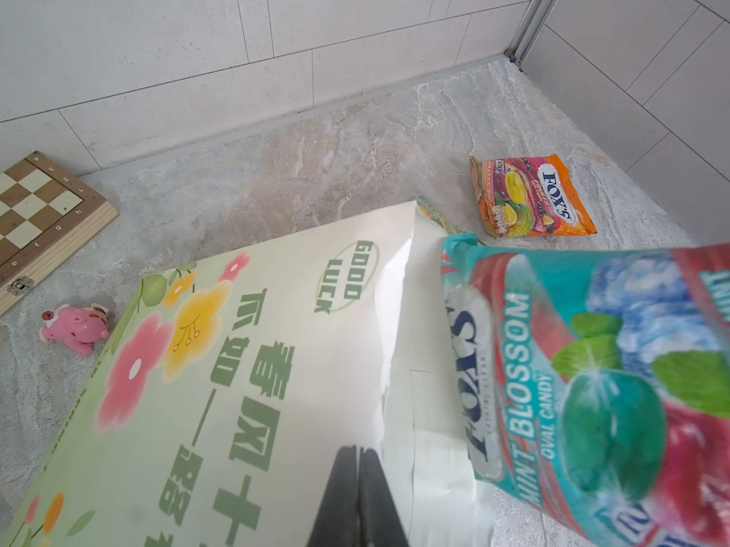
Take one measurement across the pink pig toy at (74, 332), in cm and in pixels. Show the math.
Real size ≈ 4.2 cm
Endpoints: (74, 307), (74, 351)
Size in pixels = 351 − 307 = 44 px
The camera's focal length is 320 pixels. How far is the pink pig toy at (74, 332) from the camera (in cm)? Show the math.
Distance = focal length × real size ÷ size in pixels = 320 × 4.2 ÷ 44 = 30.5 cm
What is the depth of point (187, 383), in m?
0.159
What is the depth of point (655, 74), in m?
0.513
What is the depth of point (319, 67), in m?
0.503
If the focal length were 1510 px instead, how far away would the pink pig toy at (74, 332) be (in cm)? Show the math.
Distance = focal length × real size ÷ size in pixels = 1510 × 4.2 ÷ 44 = 144.1 cm
